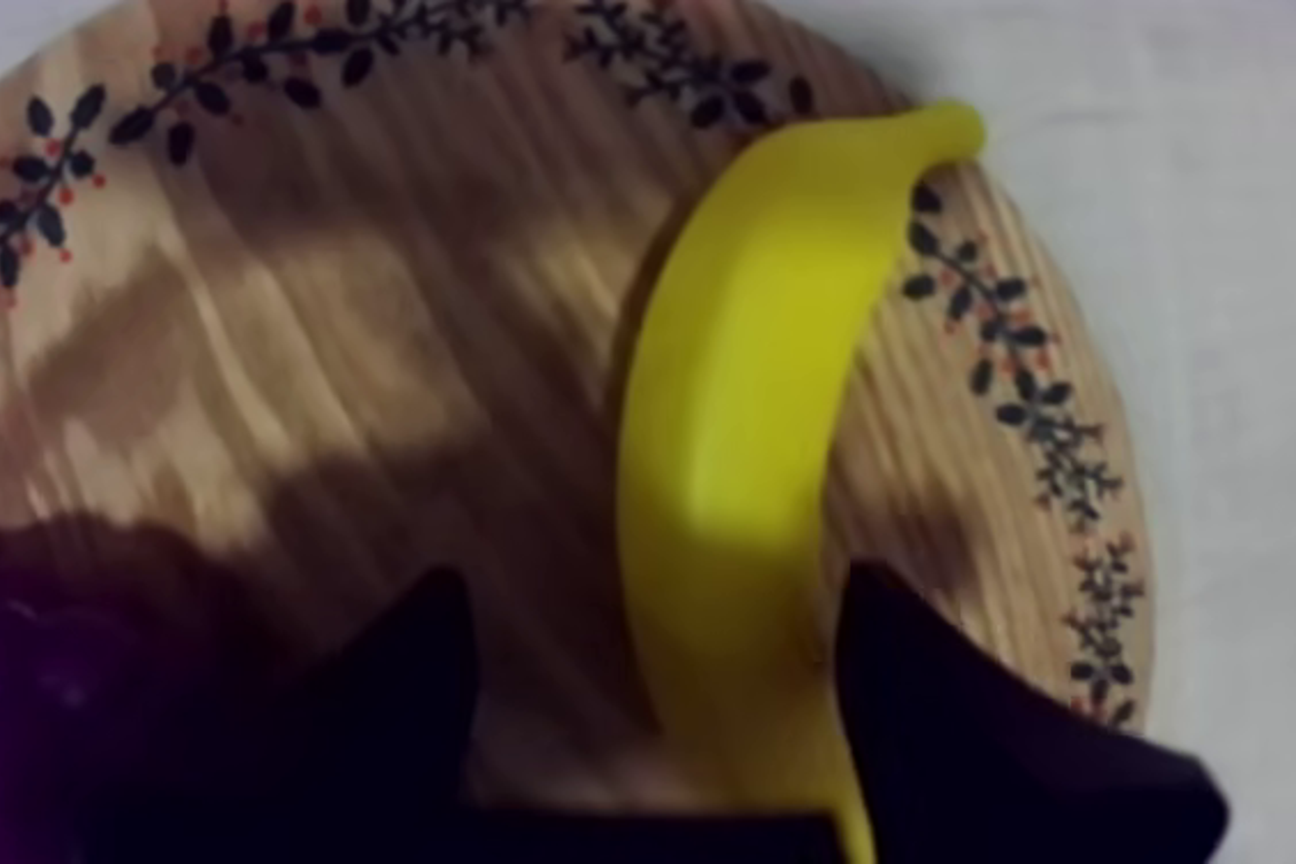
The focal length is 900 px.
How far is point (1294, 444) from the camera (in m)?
0.214
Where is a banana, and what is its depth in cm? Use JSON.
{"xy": [747, 460], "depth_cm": 12.5}
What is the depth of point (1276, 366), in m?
0.209
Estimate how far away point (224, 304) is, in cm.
13.3
